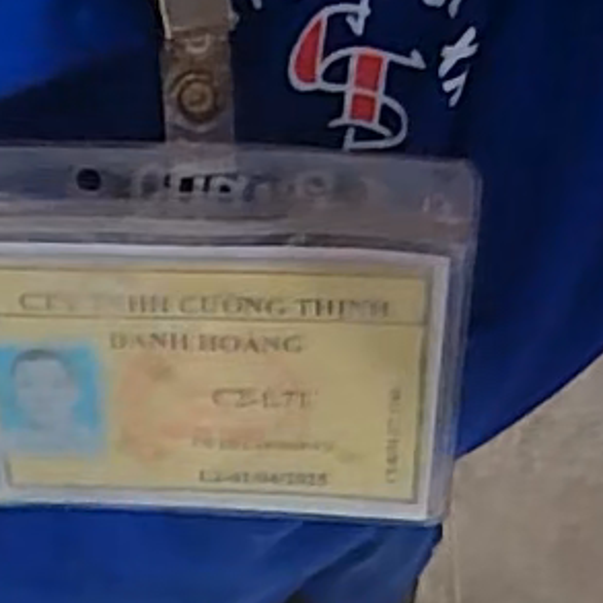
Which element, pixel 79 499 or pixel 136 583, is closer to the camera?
pixel 79 499

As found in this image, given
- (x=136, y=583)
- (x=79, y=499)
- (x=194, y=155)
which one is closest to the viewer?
(x=194, y=155)

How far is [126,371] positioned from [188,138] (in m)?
0.053

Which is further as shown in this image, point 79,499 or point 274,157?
point 79,499

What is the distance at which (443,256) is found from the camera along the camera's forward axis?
0.212 m

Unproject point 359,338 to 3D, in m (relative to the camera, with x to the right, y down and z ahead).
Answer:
(0.011, 0.007, 0.223)

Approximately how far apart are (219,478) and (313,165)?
74 millimetres

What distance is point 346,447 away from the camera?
237 mm

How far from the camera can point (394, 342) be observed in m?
0.223

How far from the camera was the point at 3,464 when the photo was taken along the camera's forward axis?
242mm

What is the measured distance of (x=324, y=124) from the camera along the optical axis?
0.222 meters

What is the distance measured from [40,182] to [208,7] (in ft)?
0.156

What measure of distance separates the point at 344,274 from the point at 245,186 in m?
0.025

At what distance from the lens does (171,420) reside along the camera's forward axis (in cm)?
23.5

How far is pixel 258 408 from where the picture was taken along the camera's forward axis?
233 millimetres

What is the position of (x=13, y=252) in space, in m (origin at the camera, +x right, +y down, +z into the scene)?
(-0.053, -0.009, 0.216)

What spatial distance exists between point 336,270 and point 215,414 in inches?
1.61

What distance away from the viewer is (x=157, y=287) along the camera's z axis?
0.719 ft

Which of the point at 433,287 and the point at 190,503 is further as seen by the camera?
the point at 190,503

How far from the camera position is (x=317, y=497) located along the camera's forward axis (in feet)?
0.799

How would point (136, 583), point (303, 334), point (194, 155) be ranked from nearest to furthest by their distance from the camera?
point (194, 155), point (303, 334), point (136, 583)

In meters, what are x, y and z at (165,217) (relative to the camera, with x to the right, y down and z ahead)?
(-0.024, -0.015, 0.211)

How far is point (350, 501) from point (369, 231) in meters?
0.063
